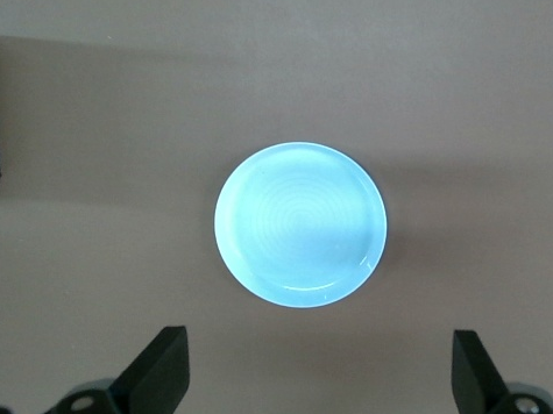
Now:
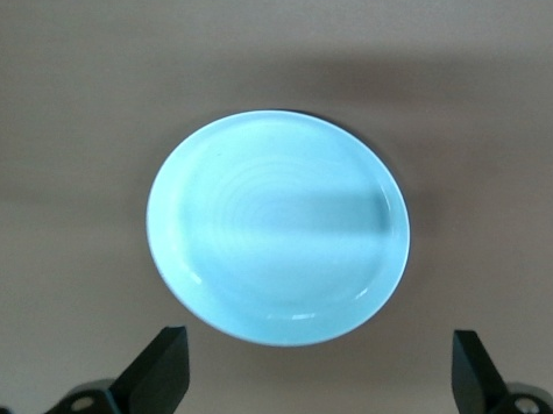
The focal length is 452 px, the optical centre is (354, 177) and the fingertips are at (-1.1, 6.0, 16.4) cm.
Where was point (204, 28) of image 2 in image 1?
[260, 93]
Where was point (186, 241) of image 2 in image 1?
[237, 232]
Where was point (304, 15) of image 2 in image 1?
[320, 87]
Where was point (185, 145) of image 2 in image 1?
[243, 165]
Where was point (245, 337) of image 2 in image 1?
[273, 301]
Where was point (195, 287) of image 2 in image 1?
[240, 264]
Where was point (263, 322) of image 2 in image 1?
[286, 292]
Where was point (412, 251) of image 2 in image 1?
[389, 240]
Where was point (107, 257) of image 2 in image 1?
[180, 245]
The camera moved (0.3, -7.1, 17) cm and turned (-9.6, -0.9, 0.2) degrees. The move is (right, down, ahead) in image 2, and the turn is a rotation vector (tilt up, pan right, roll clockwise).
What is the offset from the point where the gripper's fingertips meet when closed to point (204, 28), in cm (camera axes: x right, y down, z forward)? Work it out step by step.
Match in image 1: (260, 93)
Lens distortion: small
With the camera's turn undone = (260, 93) rotated by (9.6, 0.9, -0.2) degrees = (263, 12)
Parallax in x = 263 - 204 = 59 px
Pixels from centre = 263 - 354 = -91 px
Depth = (focal length * move right - pixels from centre * move ahead) / parallax = (452 * 0.3 - (-91) * 17) / 59 = (135.6 - (-1547)) / 59 = 1682.6 / 59 = 28.5 cm
Right of the camera = (x - centre x) * depth / focal length = (204 - 354) * 28.5 / 452 = -9.5 cm
Down from the camera = (y - centre y) * depth / focal length = (28 - 177) * 28.5 / 452 = -9.4 cm
From the fingertips = (right, down, depth) - fingertips = (-9.5, -9.4, 28.5) - (-1.1, 6.0, 16.4) = (-8.4, -15.4, 12.1) cm
Would the fingertips close on that exact spot? no
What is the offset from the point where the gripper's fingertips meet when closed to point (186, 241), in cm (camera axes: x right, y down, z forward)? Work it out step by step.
Match in image 1: (237, 232)
Lens distortion: small
With the camera's turn undone = (237, 232) rotated by (9.6, 0.9, -0.2) degrees = (245, 156)
Parallax in y = 156 - 241 = -85 px
Pixels from centre = 156 - 177 = -21 px
Depth = (focal length * move down - pixels from centre * move ahead) / parallax = (452 * (-7.1) - (-21) * 17) / (-85) = (-3209.2 - (-357)) / (-85) = -2852.2 / (-85) = 33.6 cm
Right of the camera = (x - centre x) * depth / focal length = (186 - 354) * 33.6 / 452 = -12.5 cm
Down from the camera = (y - centre y) * depth / focal length = (241 - 177) * 33.6 / 452 = 4.8 cm
From the fingertips = (right, down, depth) - fingertips = (-12.5, 4.8, 33.6) - (-1.1, 6.0, 16.4) = (-11.4, -1.2, 17.2) cm
Would the fingertips close on that exact spot? no
